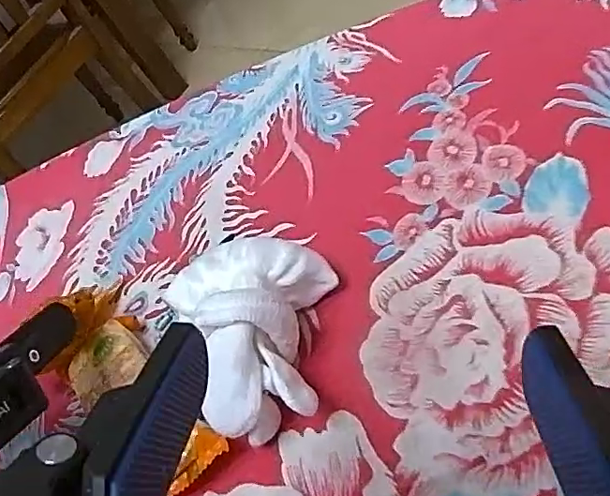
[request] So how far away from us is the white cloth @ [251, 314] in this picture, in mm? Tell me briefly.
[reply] Approximately 202 millimeters.
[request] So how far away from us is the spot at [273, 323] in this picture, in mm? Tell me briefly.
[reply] Approximately 207 millimeters.
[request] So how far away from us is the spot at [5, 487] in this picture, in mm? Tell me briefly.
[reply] Approximately 72 millimeters.
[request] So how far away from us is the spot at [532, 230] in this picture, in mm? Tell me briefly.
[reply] Approximately 216 millimeters.
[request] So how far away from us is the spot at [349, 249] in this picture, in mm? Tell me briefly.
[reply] Approximately 254 millimeters.
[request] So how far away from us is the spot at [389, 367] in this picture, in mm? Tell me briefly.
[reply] Approximately 213 millimeters.
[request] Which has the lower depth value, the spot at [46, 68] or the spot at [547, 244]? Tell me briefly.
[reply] The spot at [547, 244] is nearer the lens.
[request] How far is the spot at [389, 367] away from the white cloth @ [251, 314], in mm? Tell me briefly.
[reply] Looks like 56 millimeters.
